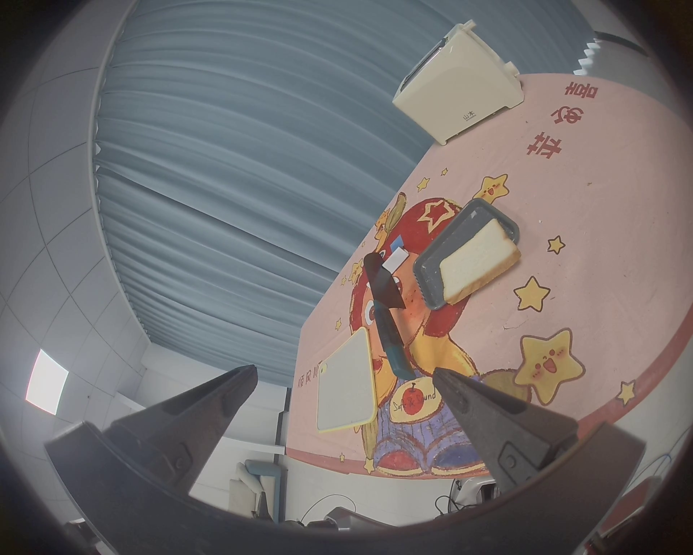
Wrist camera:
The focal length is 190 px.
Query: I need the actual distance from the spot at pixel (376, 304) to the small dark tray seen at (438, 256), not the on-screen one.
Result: 12.2cm
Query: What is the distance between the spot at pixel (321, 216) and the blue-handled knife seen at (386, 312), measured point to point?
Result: 93.6cm
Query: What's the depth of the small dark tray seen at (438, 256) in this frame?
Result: 27.4cm
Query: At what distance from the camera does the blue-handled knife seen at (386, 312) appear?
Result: 26.7cm
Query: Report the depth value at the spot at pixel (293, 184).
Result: 93.4cm
